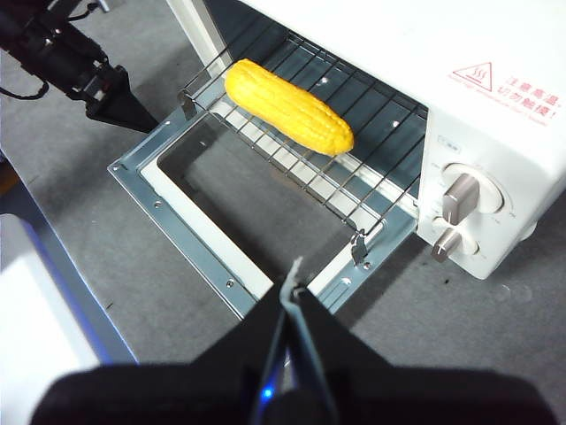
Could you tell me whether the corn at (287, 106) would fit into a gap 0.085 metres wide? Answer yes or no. Yes
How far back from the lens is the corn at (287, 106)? It's roughly 13.3 inches from the lens.
